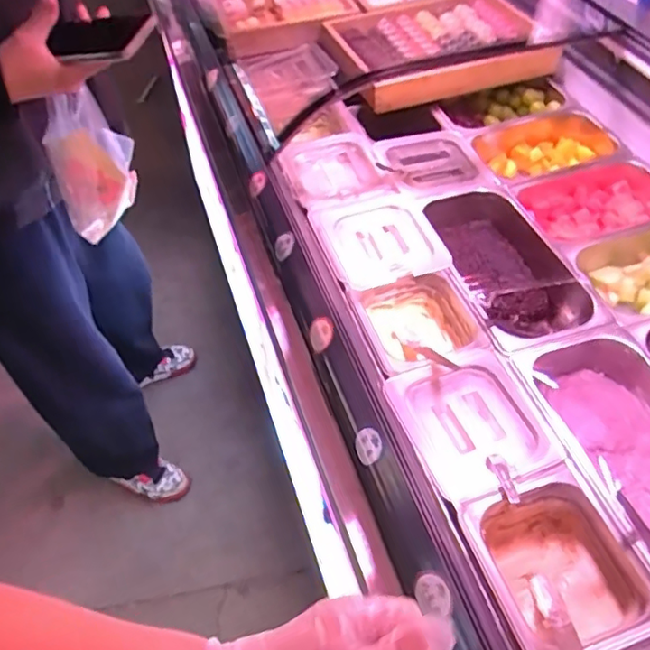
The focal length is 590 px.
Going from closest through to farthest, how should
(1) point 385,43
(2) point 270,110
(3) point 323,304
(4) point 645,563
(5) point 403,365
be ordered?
(4) point 645,563
(5) point 403,365
(3) point 323,304
(2) point 270,110
(1) point 385,43

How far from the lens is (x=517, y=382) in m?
0.740

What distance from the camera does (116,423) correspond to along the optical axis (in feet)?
4.374

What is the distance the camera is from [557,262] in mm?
866

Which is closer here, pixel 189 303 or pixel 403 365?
pixel 403 365

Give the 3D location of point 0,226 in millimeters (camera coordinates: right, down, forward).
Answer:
(-475, -145, 858)

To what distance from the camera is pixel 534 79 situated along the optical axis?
49.54 inches

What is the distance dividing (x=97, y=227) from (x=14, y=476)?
1.050 m

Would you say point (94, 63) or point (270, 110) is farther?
point (270, 110)

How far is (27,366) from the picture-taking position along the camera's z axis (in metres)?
1.101

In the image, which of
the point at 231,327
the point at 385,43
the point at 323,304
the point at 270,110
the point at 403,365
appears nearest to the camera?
the point at 403,365

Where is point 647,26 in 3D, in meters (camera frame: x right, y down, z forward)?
(0.676, -0.625, 1.226)

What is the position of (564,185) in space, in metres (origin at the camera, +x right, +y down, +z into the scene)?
(0.430, -0.250, 1.052)

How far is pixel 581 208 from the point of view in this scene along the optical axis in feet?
3.455

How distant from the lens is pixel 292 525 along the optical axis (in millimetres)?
1386

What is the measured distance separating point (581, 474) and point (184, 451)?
3.951 ft

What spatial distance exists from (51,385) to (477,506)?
0.885 metres

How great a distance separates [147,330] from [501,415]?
1.117 meters

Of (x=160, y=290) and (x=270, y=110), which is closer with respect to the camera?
(x=270, y=110)

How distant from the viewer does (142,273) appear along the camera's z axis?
1350 mm

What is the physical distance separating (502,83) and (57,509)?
1.493 m

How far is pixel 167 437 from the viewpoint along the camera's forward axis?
5.495 feet

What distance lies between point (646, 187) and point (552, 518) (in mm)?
657
